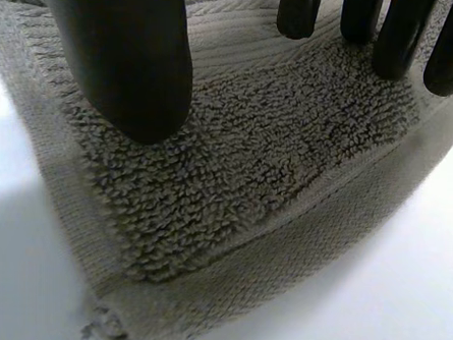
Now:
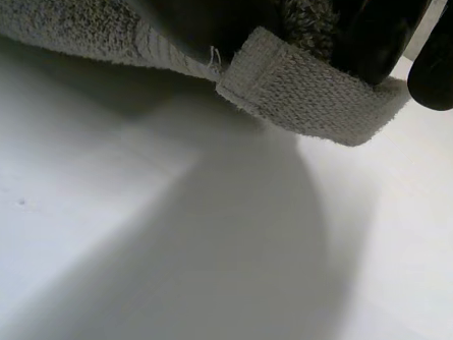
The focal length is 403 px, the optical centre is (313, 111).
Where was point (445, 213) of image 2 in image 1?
out of view
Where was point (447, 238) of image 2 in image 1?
out of view
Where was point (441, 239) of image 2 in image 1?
out of view
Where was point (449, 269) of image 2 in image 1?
out of view
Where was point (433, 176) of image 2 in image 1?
out of view
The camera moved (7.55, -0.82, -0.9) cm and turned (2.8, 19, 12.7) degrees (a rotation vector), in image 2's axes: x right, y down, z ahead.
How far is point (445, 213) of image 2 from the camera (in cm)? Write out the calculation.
Match in image 1: out of view, so can't triangulate
Depth by eye ≈ 28.5 cm
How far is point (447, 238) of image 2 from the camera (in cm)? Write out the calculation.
Match in image 1: out of view, so can't triangulate
Depth by eye ≈ 25.9 cm
